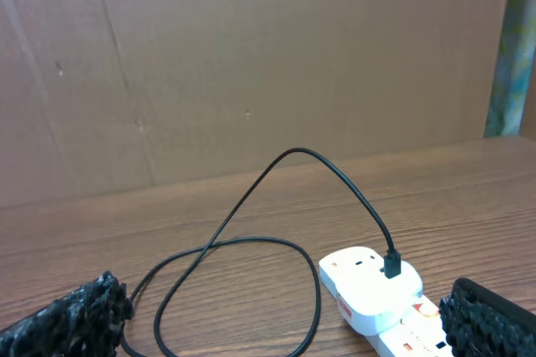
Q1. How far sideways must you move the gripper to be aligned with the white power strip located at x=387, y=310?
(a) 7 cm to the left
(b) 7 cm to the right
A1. b

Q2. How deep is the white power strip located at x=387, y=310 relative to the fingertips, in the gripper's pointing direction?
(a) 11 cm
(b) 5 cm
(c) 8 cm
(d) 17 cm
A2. a

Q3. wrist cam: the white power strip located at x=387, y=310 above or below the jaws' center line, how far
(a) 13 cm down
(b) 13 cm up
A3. a

